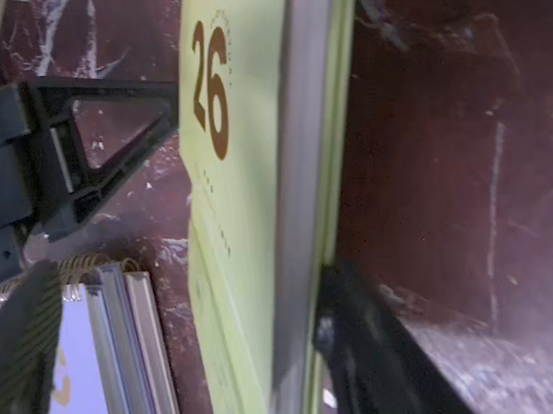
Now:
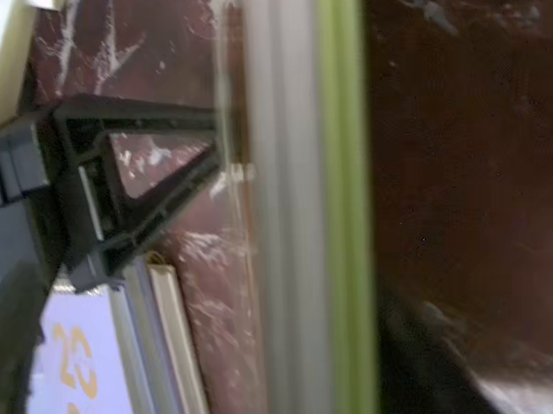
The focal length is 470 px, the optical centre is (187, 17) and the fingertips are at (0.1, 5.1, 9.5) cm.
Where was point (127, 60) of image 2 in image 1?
[107, 74]
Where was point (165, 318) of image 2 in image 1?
[140, 323]
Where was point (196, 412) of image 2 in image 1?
[168, 412]
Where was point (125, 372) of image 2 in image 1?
[102, 376]
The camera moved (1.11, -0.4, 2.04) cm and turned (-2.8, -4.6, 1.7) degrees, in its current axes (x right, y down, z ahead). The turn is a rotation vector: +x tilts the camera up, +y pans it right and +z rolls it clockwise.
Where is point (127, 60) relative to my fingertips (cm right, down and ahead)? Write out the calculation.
In image 1: (107, 74)
Lens distortion: small
Without the rotation = (107, 74) rotated by (2.8, 4.6, -1.7) degrees = (147, 52)
Shift in x = 147 − 127 = 20 px
Pixels from centre = 147 − 187 = -40 px
Depth = (focal length × move right − pixels from centre × move ahead) ÷ shift = (470 × 1.11 − (-40) × 2.04) ÷ 20 = (521.7 − (-81.6)) ÷ 20 = 603.3 ÷ 20 = 30.2 cm
Right of the camera ≈ -3.9 cm
Down from the camera ≈ 2.6 cm
Offset = (right, down, depth) − fingertips = (-3.9, 2.6, 30.2) − (0.1, 5.1, 9.5) = (-4.0, -2.5, 20.7) cm
Between the fingers? no
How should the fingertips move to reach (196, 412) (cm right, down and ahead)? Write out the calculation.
In image 1: (168, 412)
Lens distortion: small
Without the rotation = (168, 412) rotated by (2.8, 4.6, -1.7) degrees = (217, 374)
Shift in y = 374 − 412 = -38 px
Pixels from centre = 374 − 17 = 357 px
Depth = (focal length × move down − pixels from centre × move ahead) ÷ shift = (470 × (-0.4) − 357 × 2.04) ÷ (-38) = (-188 − 728.28) ÷ (-38) = -916.28 ÷ (-38) = 24.1 cm
Right of the camera ≈ 0.5 cm
Down from the camera ≈ 19.0 cm
Offset = (right, down, depth) − fingertips = (0.5, 19.0, 24.1) − (0.1, 5.1, 9.5) = (0.4, 13.9, 14.6) cm
Between the fingers? no
